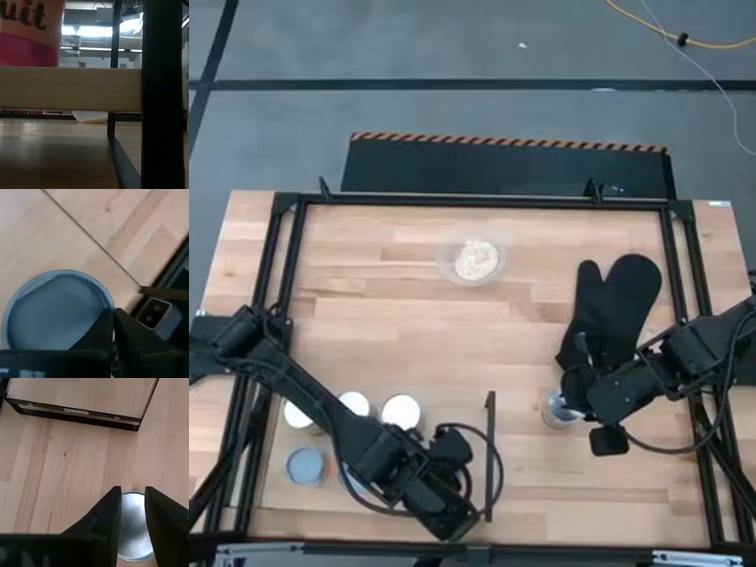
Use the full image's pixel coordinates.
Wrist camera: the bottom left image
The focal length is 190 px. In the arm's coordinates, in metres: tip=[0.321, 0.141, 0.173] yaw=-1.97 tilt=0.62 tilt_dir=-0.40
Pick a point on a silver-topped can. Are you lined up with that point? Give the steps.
Silver-topped can: at (133, 540)
Where the gripper would land if it went straight down: (122, 505)
Offset right in the picture ≈ 0.008 m
Offset up in the picture ≈ -0.038 m
Picture right, in the arm's axes = (cos(yaw), sin(yaw)) = (cos(-1.97), sin(-1.97)) = (-0.389, -0.921)
Picture up, in the arm's axes = (-sin(yaw), cos(yaw)) = (0.921, -0.389)
Move = offset right · picture right + offset up · picture up = 0.008 · (-0.389, -0.921) + (-0.038) · (0.921, -0.389) = (-0.038, 0.007) m
Target = tip + move = (0.321, 0.141) + (-0.038, 0.007) = (0.283, 0.148) m
Length of the move = √((-0.038)² + 0.007²) = 0.039 m
Lined up (within 0.02 m)? 0.039 ≥ 0.02, so no
